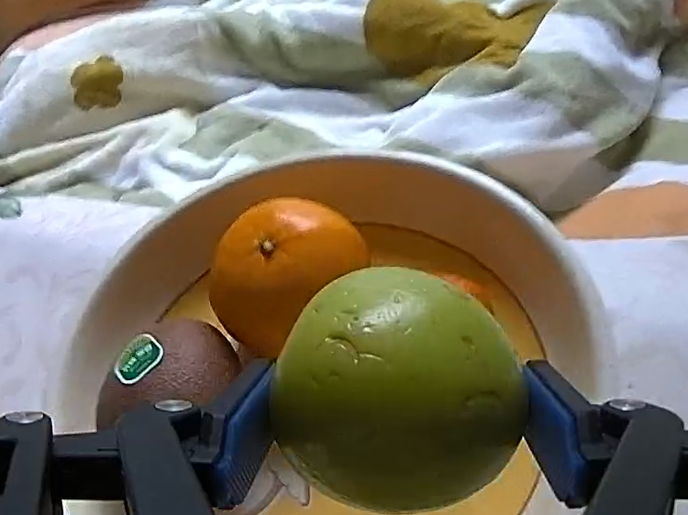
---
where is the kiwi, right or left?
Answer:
left
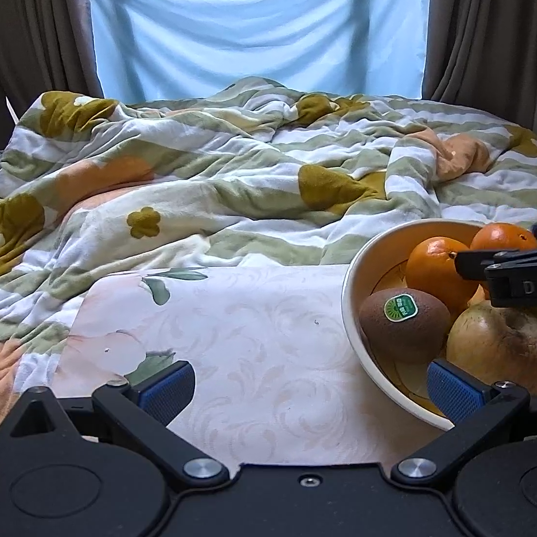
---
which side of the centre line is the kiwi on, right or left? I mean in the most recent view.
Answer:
right
